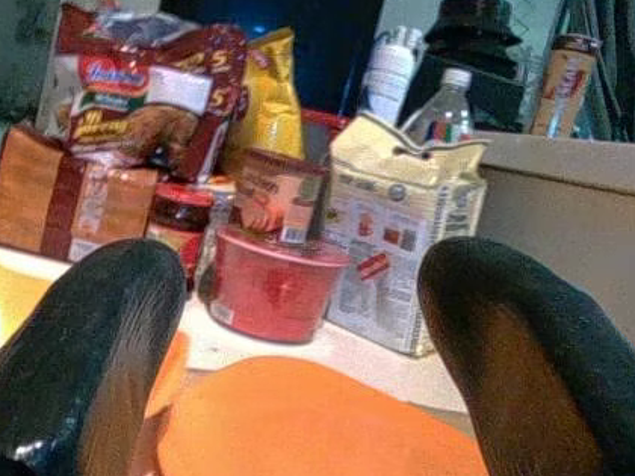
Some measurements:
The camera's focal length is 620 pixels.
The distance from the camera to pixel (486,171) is 73 cm.
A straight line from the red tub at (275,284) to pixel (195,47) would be 25 cm long.
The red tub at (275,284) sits 53 cm from the camera.
